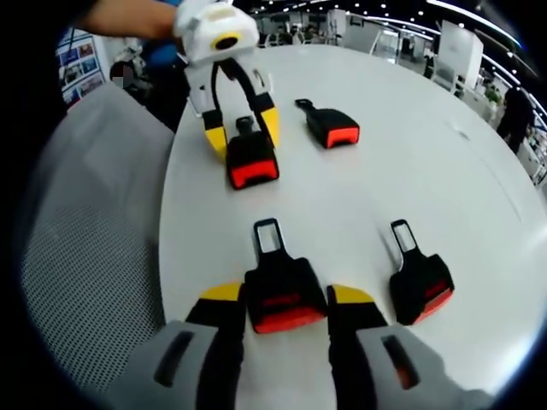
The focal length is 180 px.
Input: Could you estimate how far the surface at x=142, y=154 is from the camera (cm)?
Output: 21.5
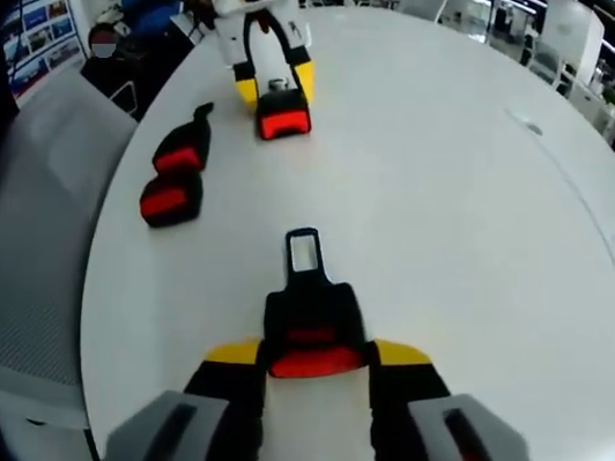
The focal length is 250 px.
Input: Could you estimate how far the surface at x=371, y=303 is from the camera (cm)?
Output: 13.7
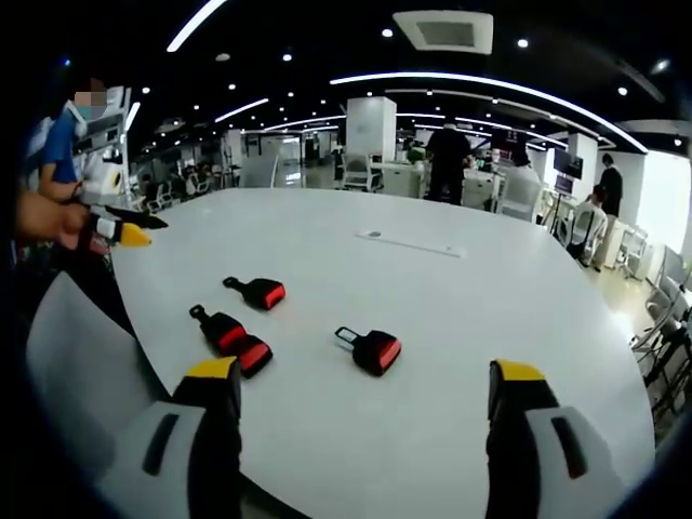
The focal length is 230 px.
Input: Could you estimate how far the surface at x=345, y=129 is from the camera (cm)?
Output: 522.0
